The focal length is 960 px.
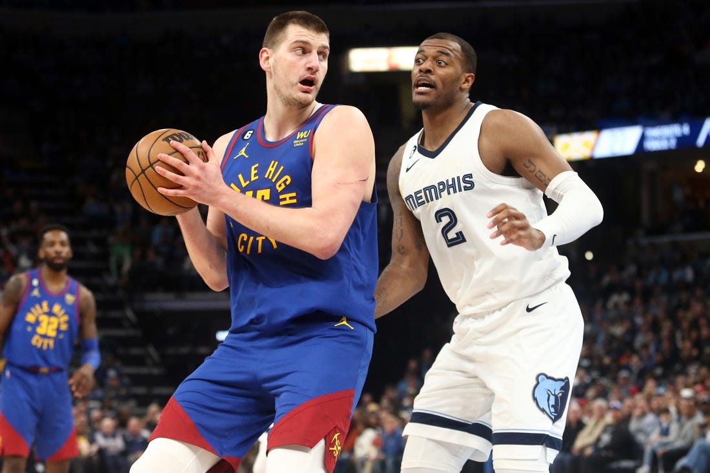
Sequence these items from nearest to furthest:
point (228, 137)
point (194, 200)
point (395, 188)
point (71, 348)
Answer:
point (194, 200), point (228, 137), point (395, 188), point (71, 348)

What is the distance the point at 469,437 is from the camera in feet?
14.5

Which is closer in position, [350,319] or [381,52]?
[350,319]

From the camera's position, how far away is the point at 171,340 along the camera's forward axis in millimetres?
17188

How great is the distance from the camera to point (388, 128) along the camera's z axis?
1984 cm

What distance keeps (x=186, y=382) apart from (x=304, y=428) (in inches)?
21.4

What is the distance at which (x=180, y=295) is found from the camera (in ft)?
57.5

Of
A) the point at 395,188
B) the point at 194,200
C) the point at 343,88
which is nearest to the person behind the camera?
the point at 194,200

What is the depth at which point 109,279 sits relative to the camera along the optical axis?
18500 mm

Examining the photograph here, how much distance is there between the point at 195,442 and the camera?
130 inches

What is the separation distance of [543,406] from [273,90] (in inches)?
69.7

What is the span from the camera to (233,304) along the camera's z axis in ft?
11.7

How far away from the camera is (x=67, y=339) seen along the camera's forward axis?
7.98m

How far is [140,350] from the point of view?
17359mm

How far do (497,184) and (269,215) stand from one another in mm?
1514

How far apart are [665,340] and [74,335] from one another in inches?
401

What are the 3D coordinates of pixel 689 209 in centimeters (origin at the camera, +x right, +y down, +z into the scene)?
(762, -62, 2175)

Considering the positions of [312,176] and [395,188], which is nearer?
[312,176]

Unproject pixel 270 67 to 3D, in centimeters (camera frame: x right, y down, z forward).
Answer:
(-32, -64, 360)

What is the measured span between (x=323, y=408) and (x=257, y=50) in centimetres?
2209

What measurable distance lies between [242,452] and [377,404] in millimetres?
12930

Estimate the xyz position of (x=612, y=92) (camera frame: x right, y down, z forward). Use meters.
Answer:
(6.05, -3.38, 22.42)

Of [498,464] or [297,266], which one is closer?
[297,266]
